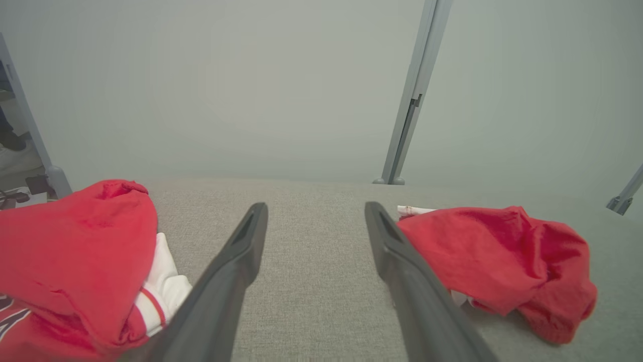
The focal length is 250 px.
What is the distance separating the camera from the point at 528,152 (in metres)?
0.81

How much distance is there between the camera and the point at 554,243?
0.23 metres

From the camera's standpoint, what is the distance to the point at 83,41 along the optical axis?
52.2 cm

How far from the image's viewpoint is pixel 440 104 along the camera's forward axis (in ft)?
2.33

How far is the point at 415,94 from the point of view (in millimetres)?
692

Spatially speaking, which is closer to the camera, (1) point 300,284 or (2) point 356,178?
(1) point 300,284

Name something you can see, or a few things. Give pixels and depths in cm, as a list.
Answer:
- garment [497, 261]: 22.4 cm

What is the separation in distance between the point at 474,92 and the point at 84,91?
1031mm

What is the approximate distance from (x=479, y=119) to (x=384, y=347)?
0.77 metres

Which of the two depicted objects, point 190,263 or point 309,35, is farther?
point 309,35

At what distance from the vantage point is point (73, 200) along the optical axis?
0.889 ft

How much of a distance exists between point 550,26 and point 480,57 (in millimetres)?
203

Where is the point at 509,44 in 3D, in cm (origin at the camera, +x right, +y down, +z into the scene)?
(50.4, -39.6, 64.4)

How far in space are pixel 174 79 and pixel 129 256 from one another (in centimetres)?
52.9

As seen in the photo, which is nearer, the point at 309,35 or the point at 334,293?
the point at 334,293

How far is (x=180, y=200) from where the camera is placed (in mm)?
353

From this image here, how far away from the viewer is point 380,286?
0.25 metres

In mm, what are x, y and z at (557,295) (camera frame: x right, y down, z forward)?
(198, 89, 198)
